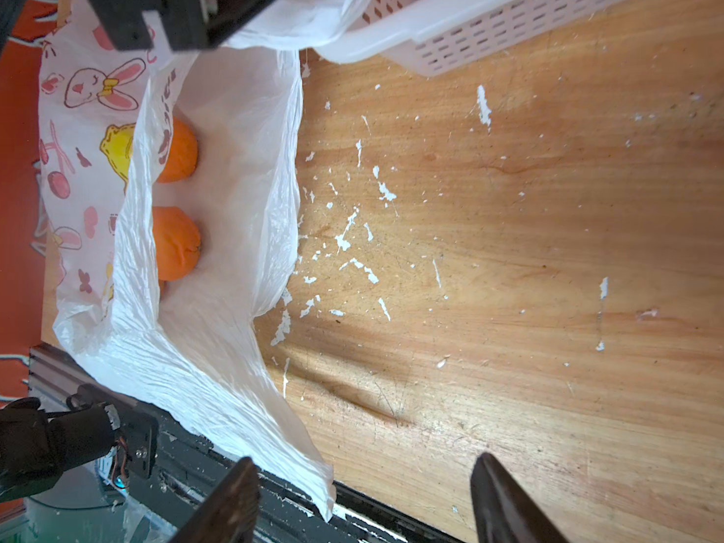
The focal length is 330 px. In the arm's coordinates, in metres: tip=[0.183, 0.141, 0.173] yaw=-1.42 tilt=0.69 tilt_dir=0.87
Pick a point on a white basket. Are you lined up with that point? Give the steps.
White basket: pixel (432, 34)
Going straight down, the gripper lands at: (478, 368)
Error right in the image ≈ 0.001 m
Error up in the image ≈ 0.158 m
Image right, in the arm's axes = (cos(yaw), sin(yaw)) = (cos(-1.42), sin(-1.42)) = (0.150, -0.989)
Image up, in the arm's axes = (-sin(yaw), cos(yaw)) = (0.989, 0.150)
Move = error right · image right + error up · image up = 0.001 · (0.150, -0.989) + 0.158 · (0.989, 0.150) = (0.156, 0.023) m
New position = tip + move = (0.183, 0.141) + (0.156, 0.023) = (0.339, 0.164) m
Distance to move = √(0.156² + 0.023²) = 0.158 m
Lined up (within 0.02 m)? 0.158 ≥ 0.02, so no
